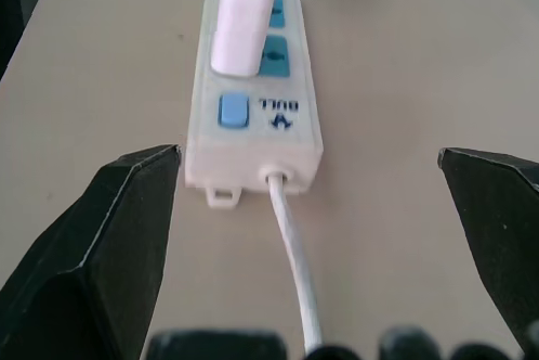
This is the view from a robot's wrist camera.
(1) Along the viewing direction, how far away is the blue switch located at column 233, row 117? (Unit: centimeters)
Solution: 17.4 centimeters
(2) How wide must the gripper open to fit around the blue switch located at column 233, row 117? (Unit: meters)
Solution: 0.012 meters
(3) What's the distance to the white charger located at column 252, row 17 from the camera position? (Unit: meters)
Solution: 0.174 meters
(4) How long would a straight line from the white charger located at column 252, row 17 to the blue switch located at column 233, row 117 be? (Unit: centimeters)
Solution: 4.1 centimeters
